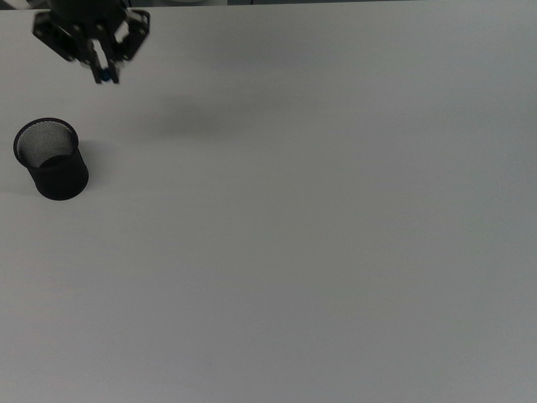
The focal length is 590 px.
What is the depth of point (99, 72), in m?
0.742
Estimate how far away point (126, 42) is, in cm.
70.1
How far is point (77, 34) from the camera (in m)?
0.653
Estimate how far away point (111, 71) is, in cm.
72.2
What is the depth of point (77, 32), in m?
0.650
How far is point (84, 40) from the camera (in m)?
0.665
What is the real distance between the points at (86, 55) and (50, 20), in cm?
5.7
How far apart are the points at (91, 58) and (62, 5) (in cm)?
10.7
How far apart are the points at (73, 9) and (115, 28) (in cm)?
6.7
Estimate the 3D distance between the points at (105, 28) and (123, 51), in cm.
4.9
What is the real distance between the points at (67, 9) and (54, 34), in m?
0.083
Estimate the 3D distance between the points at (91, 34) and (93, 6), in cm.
6.9
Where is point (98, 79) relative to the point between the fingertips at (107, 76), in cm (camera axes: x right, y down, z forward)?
-0.8, 0.6, -1.2
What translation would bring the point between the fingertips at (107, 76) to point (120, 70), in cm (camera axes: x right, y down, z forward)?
2.1, -0.2, -2.0
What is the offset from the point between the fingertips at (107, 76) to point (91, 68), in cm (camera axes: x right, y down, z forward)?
-1.2, -0.2, -3.1
